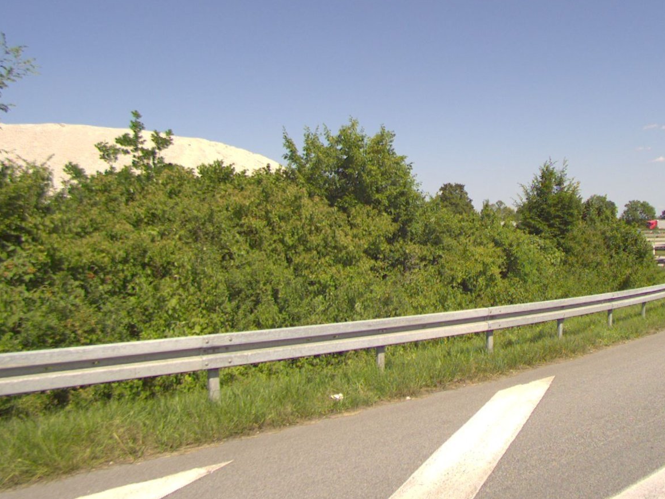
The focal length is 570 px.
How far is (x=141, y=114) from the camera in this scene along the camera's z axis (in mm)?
11894

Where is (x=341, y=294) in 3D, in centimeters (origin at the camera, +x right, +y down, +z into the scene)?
(17, 72, 965)

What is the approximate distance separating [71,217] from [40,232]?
846 millimetres

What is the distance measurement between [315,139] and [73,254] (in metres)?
6.78

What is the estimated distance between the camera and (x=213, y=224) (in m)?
10.0

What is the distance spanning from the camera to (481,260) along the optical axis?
13.1 metres

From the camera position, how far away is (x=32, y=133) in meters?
30.3

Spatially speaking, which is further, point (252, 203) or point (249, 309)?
point (252, 203)

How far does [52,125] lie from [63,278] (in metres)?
25.9

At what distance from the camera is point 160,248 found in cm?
899

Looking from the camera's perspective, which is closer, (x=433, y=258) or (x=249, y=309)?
(x=249, y=309)

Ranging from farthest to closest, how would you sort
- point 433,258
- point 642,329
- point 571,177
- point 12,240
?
point 571,177
point 433,258
point 642,329
point 12,240

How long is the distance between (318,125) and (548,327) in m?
6.93

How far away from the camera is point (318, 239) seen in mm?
10640

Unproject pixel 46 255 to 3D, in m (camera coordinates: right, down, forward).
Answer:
(-3.64, 0.08, 7.92)

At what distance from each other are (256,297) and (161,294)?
172 centimetres

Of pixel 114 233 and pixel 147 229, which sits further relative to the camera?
pixel 147 229

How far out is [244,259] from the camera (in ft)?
32.2

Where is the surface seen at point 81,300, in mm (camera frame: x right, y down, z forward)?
(-3380, 665, 8334)

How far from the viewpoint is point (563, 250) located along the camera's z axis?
18.7 meters

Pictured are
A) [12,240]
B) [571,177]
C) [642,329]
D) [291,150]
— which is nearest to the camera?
[12,240]

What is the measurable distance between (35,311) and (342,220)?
19.5ft

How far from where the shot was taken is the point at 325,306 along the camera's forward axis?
9.90 metres
